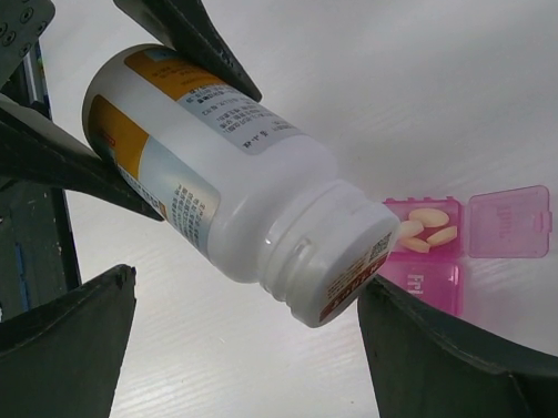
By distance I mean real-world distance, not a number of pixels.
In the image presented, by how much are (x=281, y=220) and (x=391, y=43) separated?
18.0 cm

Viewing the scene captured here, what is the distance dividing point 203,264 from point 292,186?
0.630 ft

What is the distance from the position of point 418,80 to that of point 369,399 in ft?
0.567

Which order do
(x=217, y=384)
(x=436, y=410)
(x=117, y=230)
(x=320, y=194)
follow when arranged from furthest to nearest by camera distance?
(x=117, y=230)
(x=217, y=384)
(x=320, y=194)
(x=436, y=410)

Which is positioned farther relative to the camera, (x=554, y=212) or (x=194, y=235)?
(x=554, y=212)

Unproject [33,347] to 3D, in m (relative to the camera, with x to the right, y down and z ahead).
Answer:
(-0.047, 0.027, 0.079)

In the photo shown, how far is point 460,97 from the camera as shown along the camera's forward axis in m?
0.230

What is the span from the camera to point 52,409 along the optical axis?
8.7 centimetres

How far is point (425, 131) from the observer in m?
0.236

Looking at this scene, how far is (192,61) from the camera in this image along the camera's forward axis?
14.9 cm

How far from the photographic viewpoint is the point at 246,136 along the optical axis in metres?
0.120

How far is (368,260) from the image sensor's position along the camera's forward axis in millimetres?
114

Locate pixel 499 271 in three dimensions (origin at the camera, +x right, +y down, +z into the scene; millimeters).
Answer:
(104, 30, 209)

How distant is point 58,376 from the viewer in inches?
3.49

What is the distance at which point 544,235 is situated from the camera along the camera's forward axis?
0.166 metres

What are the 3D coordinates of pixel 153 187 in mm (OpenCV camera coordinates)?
(-38, -6, 130)

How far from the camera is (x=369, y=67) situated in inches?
10.08

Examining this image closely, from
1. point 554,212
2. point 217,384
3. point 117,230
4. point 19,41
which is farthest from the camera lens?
point 117,230

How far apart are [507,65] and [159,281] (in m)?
0.250

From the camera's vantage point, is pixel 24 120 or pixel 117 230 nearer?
pixel 24 120

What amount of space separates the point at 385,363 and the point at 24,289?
1.248 ft

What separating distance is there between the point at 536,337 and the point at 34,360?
0.667ft

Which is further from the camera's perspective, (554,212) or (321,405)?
(321,405)
